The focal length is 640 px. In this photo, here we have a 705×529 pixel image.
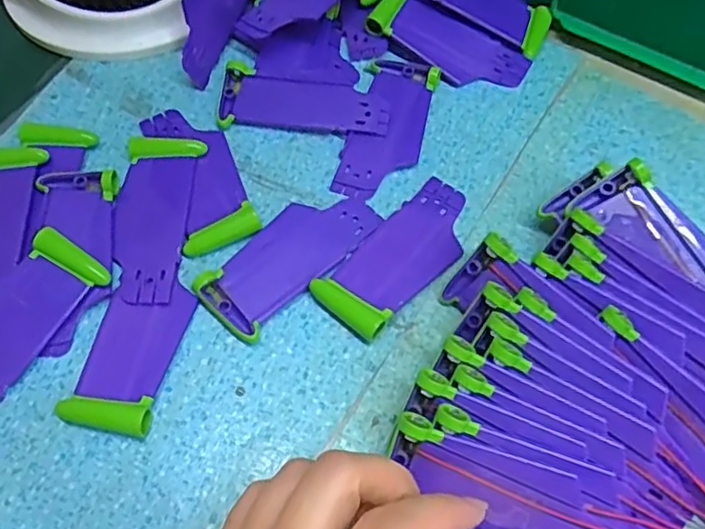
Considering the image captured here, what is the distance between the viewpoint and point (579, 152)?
1.078ft

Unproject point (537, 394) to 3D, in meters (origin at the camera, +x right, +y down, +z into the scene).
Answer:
(0.069, 0.049, 0.241)

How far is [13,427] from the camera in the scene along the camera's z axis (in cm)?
25.3

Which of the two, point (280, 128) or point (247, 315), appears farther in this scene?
point (280, 128)

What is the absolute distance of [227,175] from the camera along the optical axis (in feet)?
1.016

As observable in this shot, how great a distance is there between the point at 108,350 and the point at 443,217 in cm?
16.3

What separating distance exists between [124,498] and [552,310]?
0.182 metres

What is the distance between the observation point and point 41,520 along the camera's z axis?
0.781 ft

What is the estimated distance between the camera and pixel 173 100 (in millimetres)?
339

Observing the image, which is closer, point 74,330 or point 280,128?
point 74,330

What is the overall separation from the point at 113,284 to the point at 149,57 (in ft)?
0.471

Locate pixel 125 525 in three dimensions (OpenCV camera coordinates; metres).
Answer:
(-0.086, 0.098, 0.237)

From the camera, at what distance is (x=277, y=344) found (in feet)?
0.900

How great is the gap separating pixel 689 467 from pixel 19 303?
27.5 centimetres

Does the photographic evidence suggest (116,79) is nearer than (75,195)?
No

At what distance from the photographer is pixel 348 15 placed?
0.362 metres

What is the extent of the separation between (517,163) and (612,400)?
0.133m

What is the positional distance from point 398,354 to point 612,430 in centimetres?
8.7

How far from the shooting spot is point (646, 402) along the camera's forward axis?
23.9 cm

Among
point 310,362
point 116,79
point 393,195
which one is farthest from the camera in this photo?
point 116,79

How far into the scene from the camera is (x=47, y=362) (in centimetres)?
26.5

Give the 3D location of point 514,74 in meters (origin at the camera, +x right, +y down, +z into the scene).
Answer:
(0.088, -0.104, 0.351)

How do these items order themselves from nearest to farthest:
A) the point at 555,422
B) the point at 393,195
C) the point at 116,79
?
the point at 555,422 < the point at 393,195 < the point at 116,79
